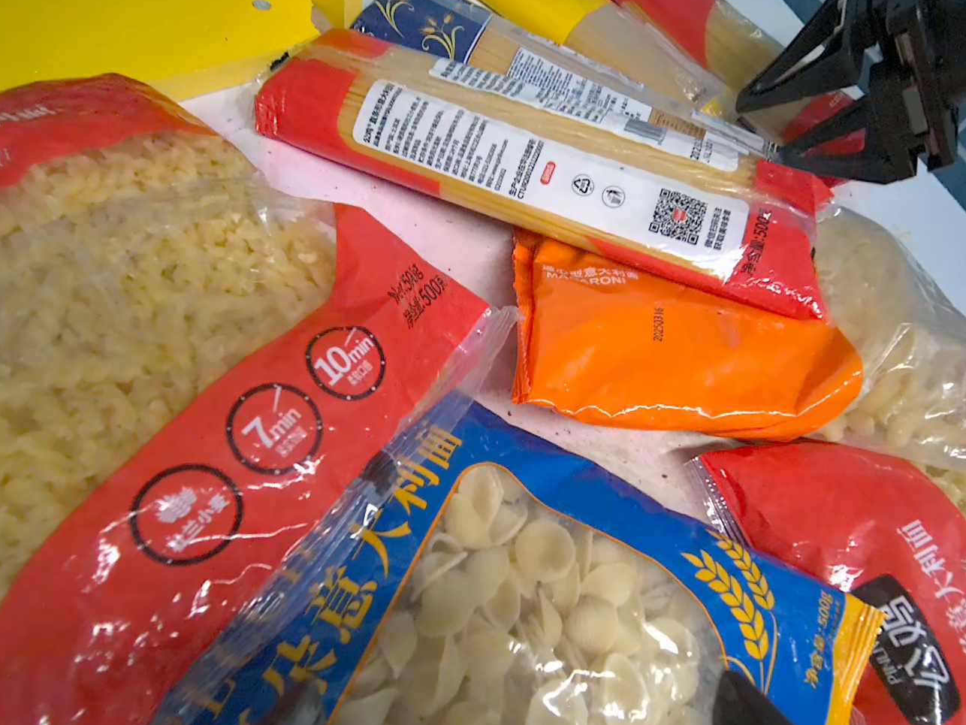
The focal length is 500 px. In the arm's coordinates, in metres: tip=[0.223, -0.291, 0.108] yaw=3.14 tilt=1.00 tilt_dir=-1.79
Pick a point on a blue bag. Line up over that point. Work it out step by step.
Blue bag: pixel (538, 575)
Where the gripper would land: (446, 700)
Error right in the picture ≈ 0.030 m
Error up in the picture ≈ 0.034 m
Picture right, in the arm's axes = (cos(yaw), sin(yaw)) = (cos(3.14), sin(3.14)) = (-1.000, 0.002)
Picture up, in the arm's axes = (-sin(yaw), cos(yaw)) = (-0.002, -1.000)
Move = error right × picture right + error up × picture up = 0.030 × (-1.000, 0.002) + 0.034 × (-0.002, -1.000) = (-0.030, -0.034) m
New position = tip + move = (0.223, -0.291) + (-0.030, -0.034) = (0.193, -0.325) m
Distance to move = √((-0.030)² + (-0.034)²) = 0.045 m
Lined up before the move (within 0.02 m)? 0.045 ≥ 0.02, so no
